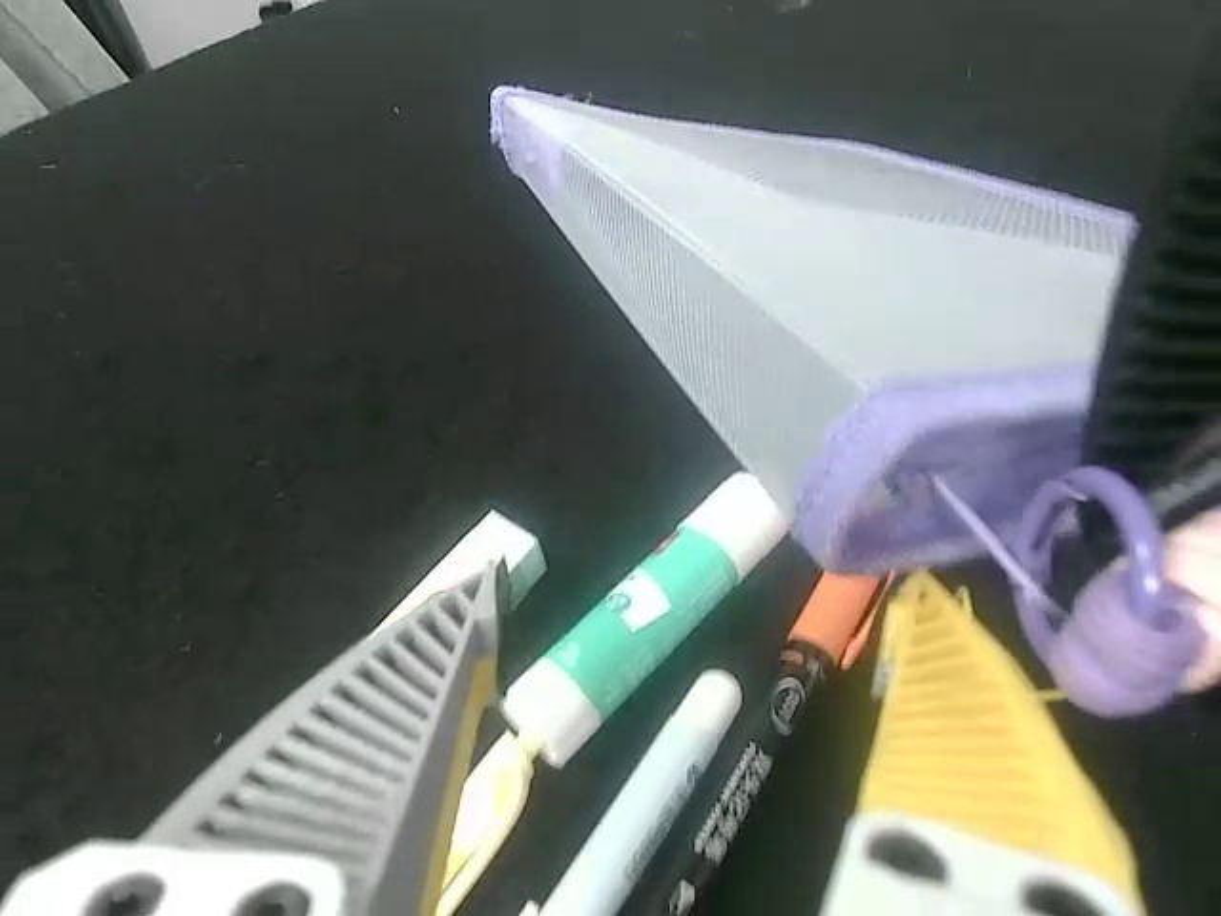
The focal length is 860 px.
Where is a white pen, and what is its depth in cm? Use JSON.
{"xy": [659, 791], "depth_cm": 18.3}
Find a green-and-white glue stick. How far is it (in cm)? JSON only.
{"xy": [649, 615], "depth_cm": 20.2}
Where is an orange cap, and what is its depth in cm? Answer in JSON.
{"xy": [830, 615], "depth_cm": 20.3}
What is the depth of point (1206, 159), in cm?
8.3
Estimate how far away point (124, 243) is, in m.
0.343
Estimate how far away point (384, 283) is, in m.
0.312
